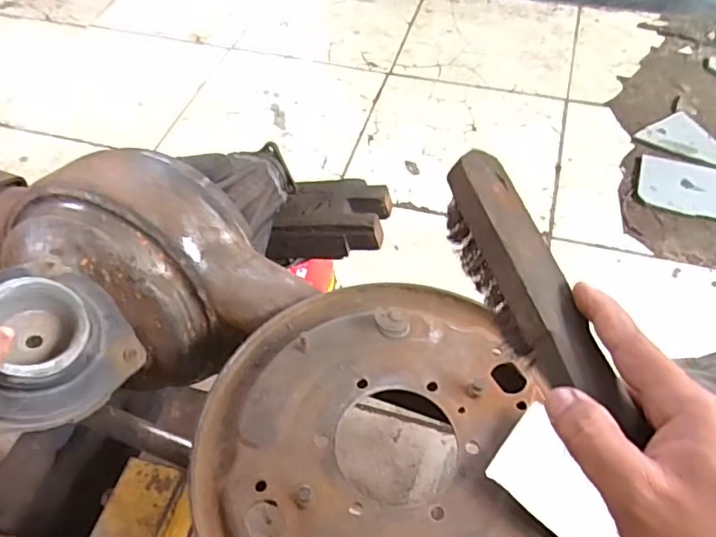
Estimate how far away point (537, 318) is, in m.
0.29
